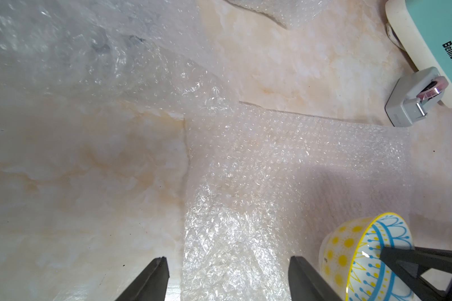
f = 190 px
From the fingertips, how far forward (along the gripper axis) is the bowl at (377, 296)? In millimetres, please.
Approximately 72 millimetres.
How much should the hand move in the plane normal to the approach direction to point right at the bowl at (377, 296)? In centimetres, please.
Right: 18.2 centimetres; down: 14.6 centimetres.
